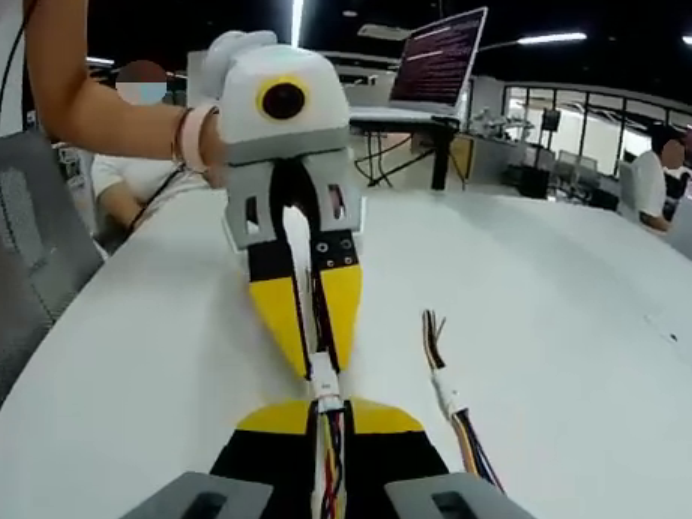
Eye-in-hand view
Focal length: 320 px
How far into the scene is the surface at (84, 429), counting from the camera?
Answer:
10.7 cm
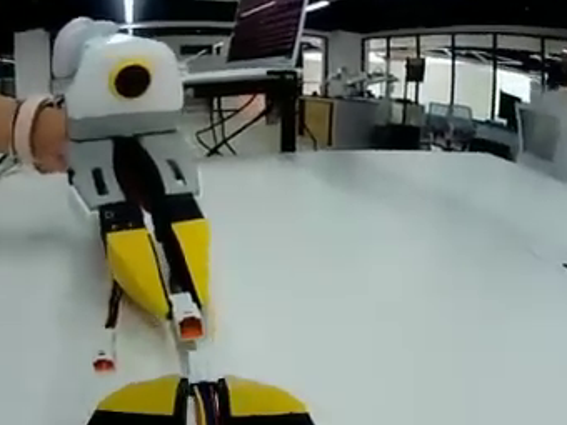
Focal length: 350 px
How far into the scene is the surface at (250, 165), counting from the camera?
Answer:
55.7 cm
